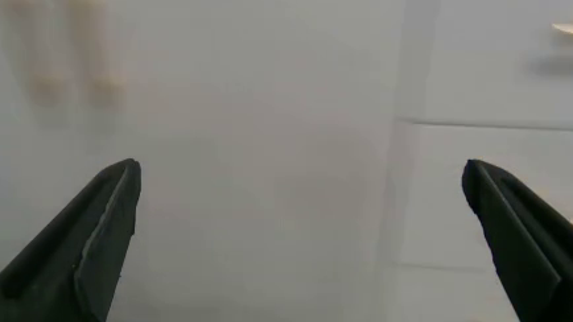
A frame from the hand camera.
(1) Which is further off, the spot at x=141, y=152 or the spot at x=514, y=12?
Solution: the spot at x=141, y=152
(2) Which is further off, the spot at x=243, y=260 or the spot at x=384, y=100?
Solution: the spot at x=243, y=260
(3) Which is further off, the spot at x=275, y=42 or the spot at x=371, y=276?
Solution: the spot at x=371, y=276
